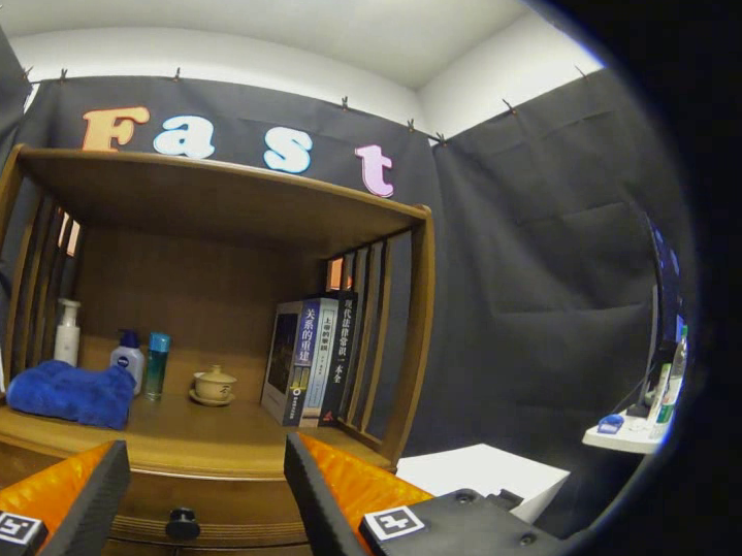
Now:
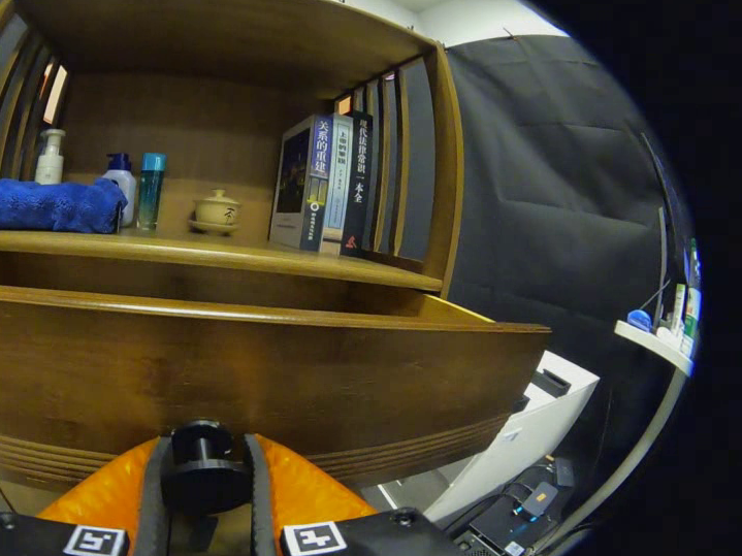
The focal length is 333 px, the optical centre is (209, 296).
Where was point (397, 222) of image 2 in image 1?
[368, 398]
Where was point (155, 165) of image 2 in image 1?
[161, 346]
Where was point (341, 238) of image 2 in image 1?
[319, 414]
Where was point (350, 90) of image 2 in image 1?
[342, 253]
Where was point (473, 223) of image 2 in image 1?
[463, 336]
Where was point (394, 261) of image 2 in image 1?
[361, 438]
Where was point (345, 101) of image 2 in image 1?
[337, 263]
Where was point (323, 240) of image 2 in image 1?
[303, 418]
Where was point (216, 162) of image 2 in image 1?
[216, 325]
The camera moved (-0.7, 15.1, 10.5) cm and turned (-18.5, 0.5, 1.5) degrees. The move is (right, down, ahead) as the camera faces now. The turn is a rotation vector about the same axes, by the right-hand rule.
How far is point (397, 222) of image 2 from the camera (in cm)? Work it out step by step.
Same point in image 1: (368, 398)
Lens distortion: too large to triangulate
Estimated depth ~ 38.0 cm
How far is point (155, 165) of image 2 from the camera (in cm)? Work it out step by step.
Same point in image 1: (161, 346)
Lens distortion: too large to triangulate
Estimated depth ~ 52.9 cm
